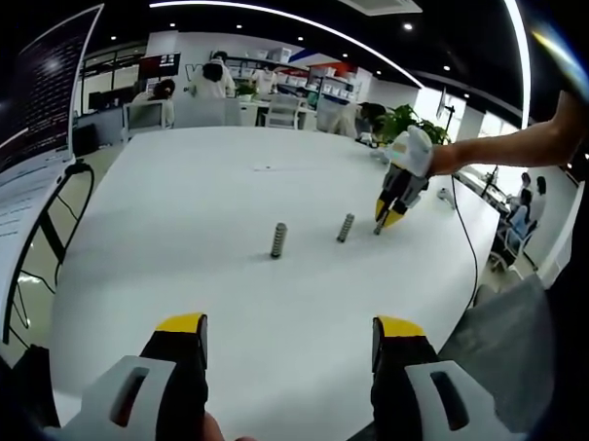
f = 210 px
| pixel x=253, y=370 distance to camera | 164 mm |
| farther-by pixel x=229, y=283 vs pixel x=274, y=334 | 44 mm |
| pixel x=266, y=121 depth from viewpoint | 2879 mm |
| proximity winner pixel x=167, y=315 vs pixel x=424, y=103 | pixel x=167, y=315 |
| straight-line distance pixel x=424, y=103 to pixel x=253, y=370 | 7009 mm |
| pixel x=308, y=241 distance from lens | 349 mm |
